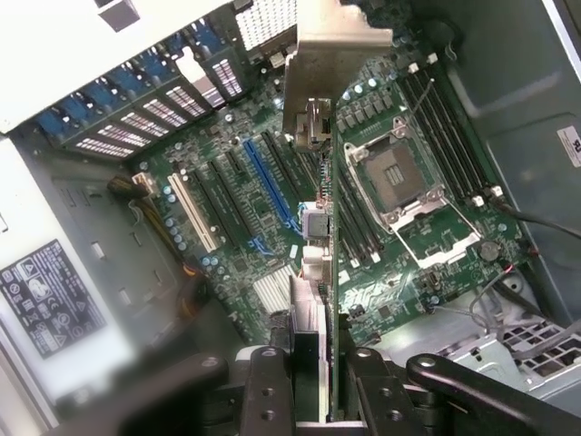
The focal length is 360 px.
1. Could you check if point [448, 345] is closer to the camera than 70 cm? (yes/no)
yes
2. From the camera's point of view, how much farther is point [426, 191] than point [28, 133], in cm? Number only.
11.9
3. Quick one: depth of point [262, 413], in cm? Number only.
7.6
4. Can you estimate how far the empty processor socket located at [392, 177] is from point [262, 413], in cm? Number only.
31.8
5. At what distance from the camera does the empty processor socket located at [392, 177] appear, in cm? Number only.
36.2
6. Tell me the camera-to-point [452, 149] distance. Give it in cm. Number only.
35.8
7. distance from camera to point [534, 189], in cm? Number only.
31.7
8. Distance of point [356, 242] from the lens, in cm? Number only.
36.5
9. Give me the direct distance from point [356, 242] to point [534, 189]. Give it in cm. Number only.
16.6
